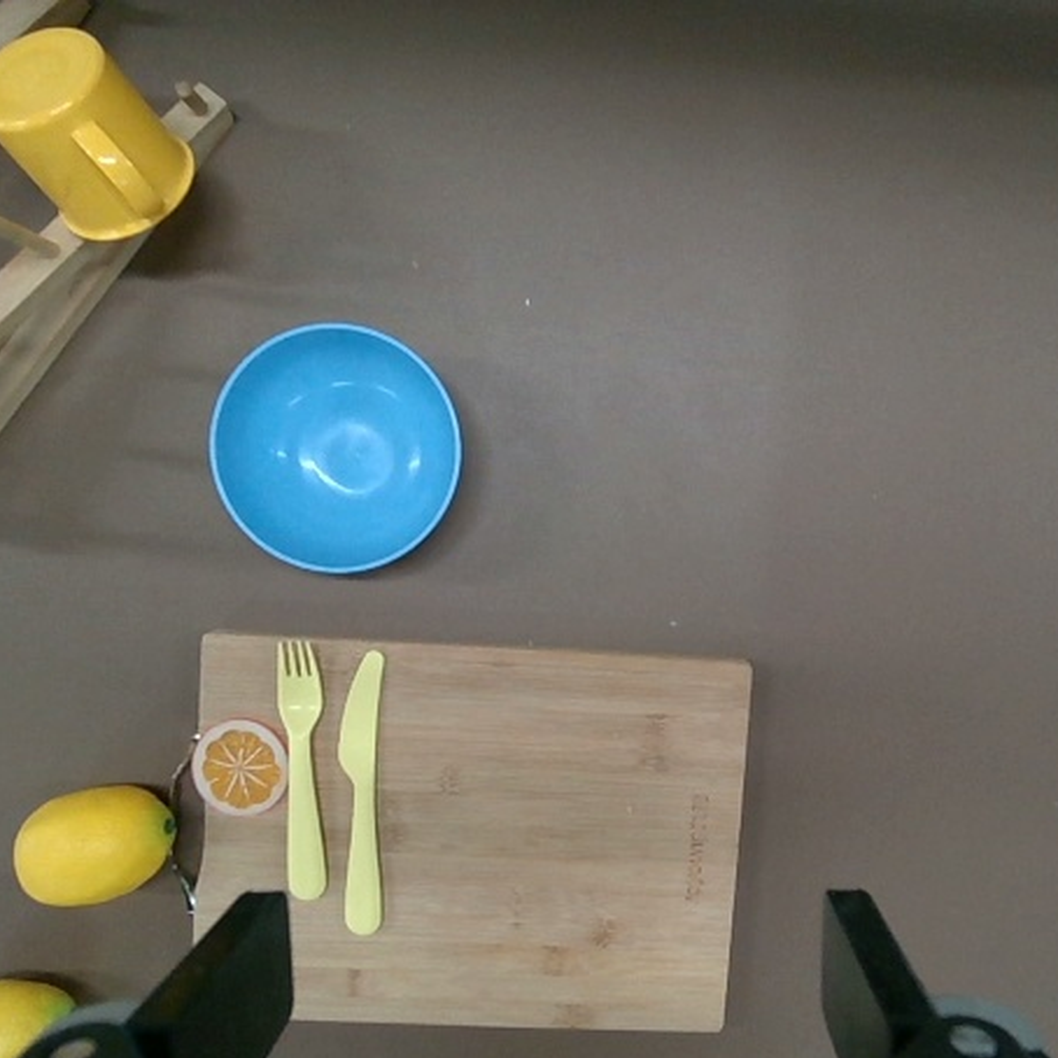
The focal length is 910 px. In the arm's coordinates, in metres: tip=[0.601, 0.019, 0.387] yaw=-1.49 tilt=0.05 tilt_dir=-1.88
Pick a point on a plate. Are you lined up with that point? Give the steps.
Plate: at (336, 441)
Spot straight below the gripper: (570, 603)
Gap right in the picture ≈ -0.132 m
Gap up in the picture ≈ 0.101 m
Picture right, in the arm's axes = (cos(yaw), sin(yaw)) = (cos(-1.49), sin(-1.49)) = (0.081, -0.997)
Picture up, in the arm's axes = (-sin(yaw), cos(yaw)) = (0.997, 0.081)
Move = gap right × picture right + gap up × picture up = -0.132 × (0.081, -0.997) + 0.101 × (0.997, 0.081) = (0.090, 0.140) m
Target = tip + move = (0.601, 0.019) + (0.090, 0.140) = (0.691, 0.159) m
Distance to move = √(0.090² + 0.140²) = 0.166 m
Lined up (within 0.02 m)? 0.166 ≥ 0.02, so no
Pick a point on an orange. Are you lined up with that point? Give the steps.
Orange: at (238, 767)
Spot straight below the gripper: (570, 603)
Gap right in the picture ≈ -0.199 m
Gap up in the picture ≈ -0.089 m
Picture right, in the arm's axes = (cos(yaw), sin(yaw)) = (cos(-1.49), sin(-1.49)) = (0.081, -0.997)
Picture up, in the arm's axes = (-sin(yaw), cos(yaw)) = (0.997, 0.081)
Move = gap right × picture right + gap up × picture up = -0.199 × (0.081, -0.997) + (-0.089) × (0.997, 0.081) = (-0.105, 0.191) m
Target = tip + move = (0.601, 0.019) + (-0.105, 0.191) = (0.496, 0.210) m
Distance to move = √((-0.105)² + 0.191²) = 0.218 m
Lined up (within 0.02 m)? 0.218 ≥ 0.02, so no
